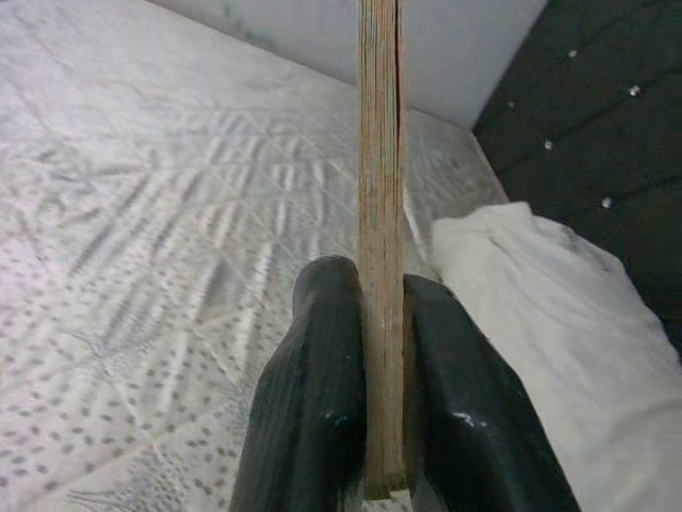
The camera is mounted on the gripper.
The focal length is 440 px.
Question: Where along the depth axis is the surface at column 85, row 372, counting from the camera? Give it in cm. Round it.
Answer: 41 cm

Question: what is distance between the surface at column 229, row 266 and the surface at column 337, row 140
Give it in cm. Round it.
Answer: 52 cm

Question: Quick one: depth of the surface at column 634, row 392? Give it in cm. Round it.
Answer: 45 cm

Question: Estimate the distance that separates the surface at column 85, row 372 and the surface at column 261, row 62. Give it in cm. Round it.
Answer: 101 cm

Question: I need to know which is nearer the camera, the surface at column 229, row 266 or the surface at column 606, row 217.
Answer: the surface at column 229, row 266

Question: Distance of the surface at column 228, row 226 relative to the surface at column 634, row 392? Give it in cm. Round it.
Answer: 54 cm

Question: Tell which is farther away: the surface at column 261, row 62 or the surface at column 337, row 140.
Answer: the surface at column 261, row 62

